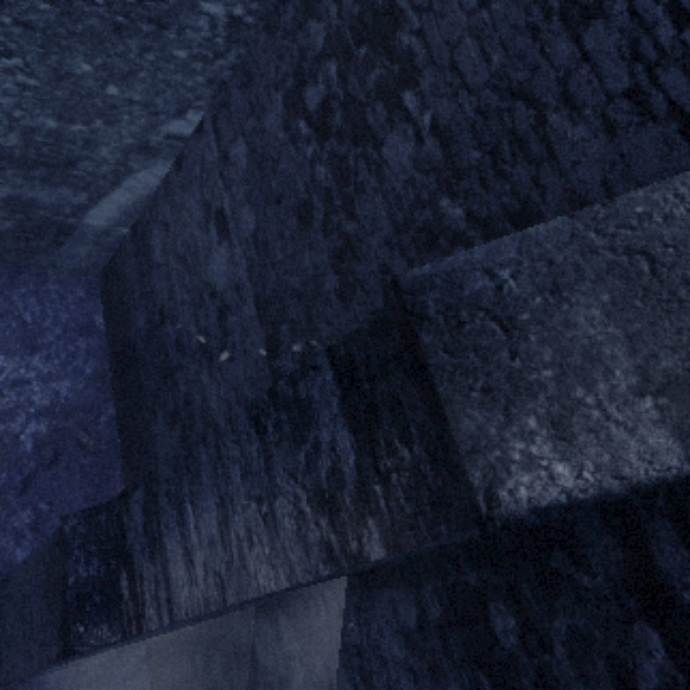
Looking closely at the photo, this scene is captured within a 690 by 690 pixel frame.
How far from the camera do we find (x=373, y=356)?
83.3 inches

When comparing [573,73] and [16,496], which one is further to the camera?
[16,496]

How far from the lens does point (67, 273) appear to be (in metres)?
6.53

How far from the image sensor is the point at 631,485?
5.47ft

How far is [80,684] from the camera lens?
5432mm

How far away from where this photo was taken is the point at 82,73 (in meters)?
4.35

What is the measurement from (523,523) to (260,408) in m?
1.14

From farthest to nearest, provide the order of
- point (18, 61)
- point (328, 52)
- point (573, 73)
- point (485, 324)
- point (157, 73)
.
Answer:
point (157, 73)
point (18, 61)
point (328, 52)
point (573, 73)
point (485, 324)

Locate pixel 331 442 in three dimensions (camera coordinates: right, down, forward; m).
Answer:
(-0.05, 0.29, 2.27)

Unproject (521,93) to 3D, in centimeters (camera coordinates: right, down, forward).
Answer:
(74, -106, 278)

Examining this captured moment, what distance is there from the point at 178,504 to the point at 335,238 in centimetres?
161

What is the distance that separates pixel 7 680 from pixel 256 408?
3335mm

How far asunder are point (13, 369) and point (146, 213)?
1.78 m

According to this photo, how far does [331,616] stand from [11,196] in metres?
3.97

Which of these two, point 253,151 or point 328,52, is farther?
point 253,151

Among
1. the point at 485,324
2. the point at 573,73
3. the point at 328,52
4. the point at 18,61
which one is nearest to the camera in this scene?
the point at 485,324

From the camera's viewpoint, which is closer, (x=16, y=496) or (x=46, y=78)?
(x=46, y=78)

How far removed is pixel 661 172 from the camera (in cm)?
237

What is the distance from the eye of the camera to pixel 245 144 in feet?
14.8

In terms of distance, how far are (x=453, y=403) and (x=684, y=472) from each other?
0.52m

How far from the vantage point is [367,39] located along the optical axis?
11.5 ft

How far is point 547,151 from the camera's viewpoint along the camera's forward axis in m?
2.71

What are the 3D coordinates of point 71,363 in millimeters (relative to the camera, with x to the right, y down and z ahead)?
(-2515, 138, 6279)
